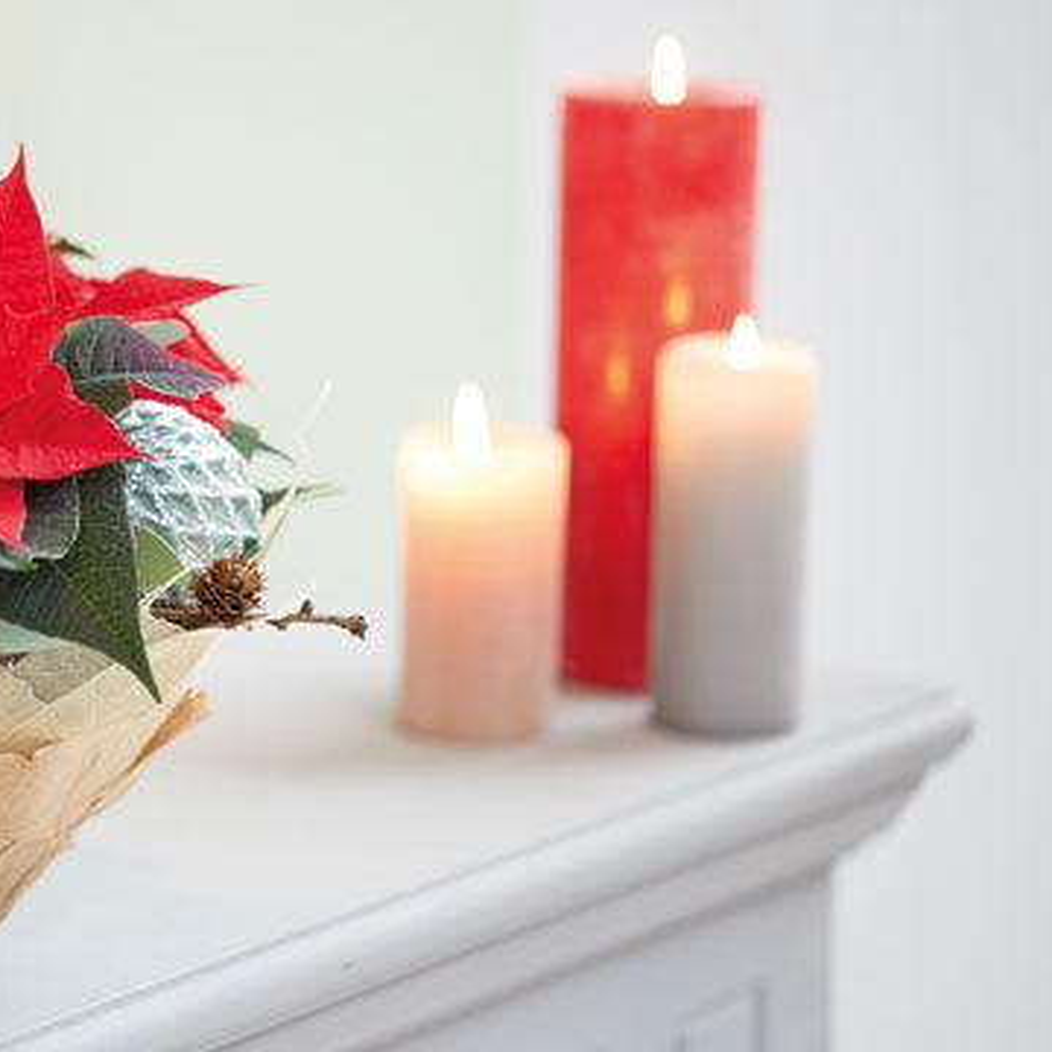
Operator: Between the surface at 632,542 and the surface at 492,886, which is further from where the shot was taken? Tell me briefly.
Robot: I'd go with the surface at 632,542.
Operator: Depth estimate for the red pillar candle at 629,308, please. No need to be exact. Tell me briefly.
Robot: Depth: 4 feet.
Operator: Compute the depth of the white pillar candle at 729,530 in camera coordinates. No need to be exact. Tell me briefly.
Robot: Roughly 4 feet.
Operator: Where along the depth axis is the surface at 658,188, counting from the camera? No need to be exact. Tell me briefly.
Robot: Approximately 4 feet.
